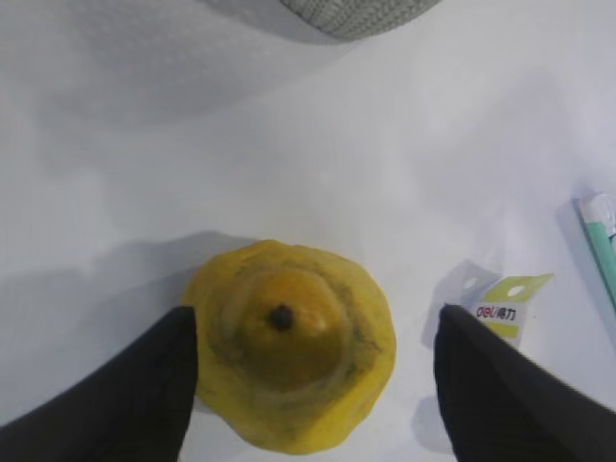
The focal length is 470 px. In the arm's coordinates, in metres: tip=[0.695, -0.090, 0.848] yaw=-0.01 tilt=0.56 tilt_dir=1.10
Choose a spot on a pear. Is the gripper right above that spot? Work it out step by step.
Pear: at (290, 347)
Where the gripper would land: (317, 339)
Offset right in the picture ≈ -0.009 m
Offset up in the picture ≈ -0.001 m
Picture right, in the arm's axes = (cos(yaw), sin(yaw)) = (cos(-0.01), sin(-0.01)) = (1.000, -0.010)
Picture up, in the arm's axes = (-sin(yaw), cos(yaw)) = (0.010, 1.000)
Move = offset right × picture right + offset up × picture up = -0.009 × (1.000, -0.010) + (-0.001) × (0.010, 1.000) = (-0.009, -0.001) m
Goal = tip + move = (0.695, -0.090) + (-0.009, -0.001) = (0.686, -0.091) m
Distance to move = √((-0.009)² + (-0.001)²) = 0.009 m
Lined up (within 0.02 m)? 0.009 < 0.02, so yes
